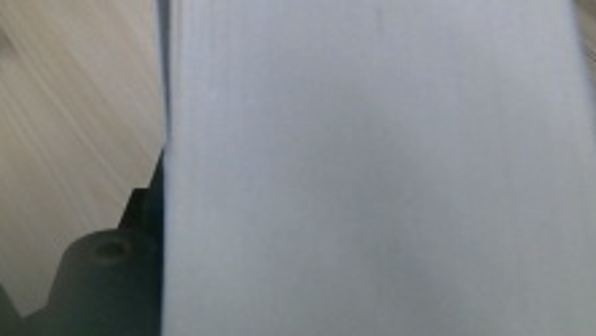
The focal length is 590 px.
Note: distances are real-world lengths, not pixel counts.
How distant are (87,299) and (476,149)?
5.0 centimetres

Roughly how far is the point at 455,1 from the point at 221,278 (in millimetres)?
43

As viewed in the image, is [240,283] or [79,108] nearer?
[240,283]

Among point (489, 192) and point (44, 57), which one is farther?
point (44, 57)

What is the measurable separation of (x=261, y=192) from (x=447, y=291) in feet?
0.074

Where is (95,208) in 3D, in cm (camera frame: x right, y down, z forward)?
(-11.8, 2.3, 33.3)

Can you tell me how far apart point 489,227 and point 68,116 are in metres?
0.326

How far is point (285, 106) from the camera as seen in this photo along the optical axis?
0.223 feet

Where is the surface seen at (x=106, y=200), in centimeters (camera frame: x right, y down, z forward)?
(-11.2, 1.9, 33.4)

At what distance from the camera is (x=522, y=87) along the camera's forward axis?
0.070 meters

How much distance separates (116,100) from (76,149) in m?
0.038

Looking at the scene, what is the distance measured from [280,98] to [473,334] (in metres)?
0.033

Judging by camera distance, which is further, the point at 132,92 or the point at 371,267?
the point at 132,92

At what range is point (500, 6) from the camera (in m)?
0.072

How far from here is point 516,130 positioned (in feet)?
0.226

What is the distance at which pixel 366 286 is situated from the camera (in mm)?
65

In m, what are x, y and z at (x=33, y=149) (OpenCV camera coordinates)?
(-0.160, -0.011, 0.343)

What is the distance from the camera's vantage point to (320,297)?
64mm

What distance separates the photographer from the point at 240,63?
69 millimetres

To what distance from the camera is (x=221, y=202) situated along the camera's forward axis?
66 millimetres

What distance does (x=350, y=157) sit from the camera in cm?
6.7
